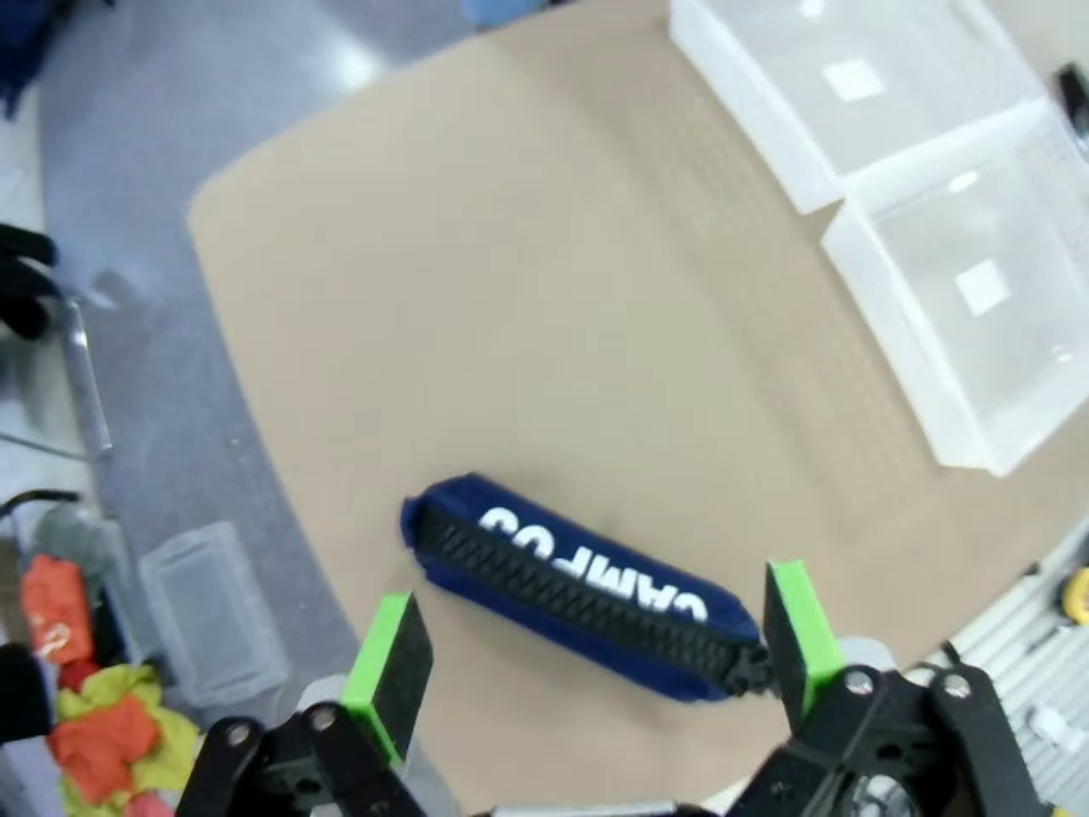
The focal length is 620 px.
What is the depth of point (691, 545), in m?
0.393
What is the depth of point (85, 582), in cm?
110.6
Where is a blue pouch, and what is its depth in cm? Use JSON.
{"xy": [652, 622], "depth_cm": 29.3}
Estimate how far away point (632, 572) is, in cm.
36.7
